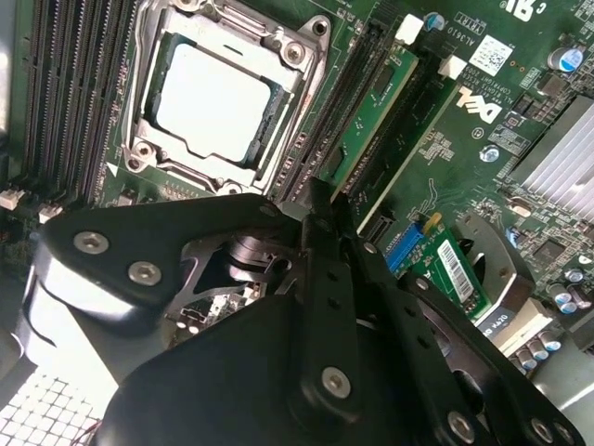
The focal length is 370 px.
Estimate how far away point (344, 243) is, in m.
0.132
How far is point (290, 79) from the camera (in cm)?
15.4
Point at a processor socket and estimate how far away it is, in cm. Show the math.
Pixel: (225, 92)
Endpoints: (140, 82), (306, 111)
Apparent size = sqrt((306 - 140)**2 + (111 - 82)**2) = 169 px
True size ~ 7.5 cm
Distance = focal length * true size / apparent size = 370 * 7.5 / 169 = 16.4 cm
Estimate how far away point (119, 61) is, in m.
0.160
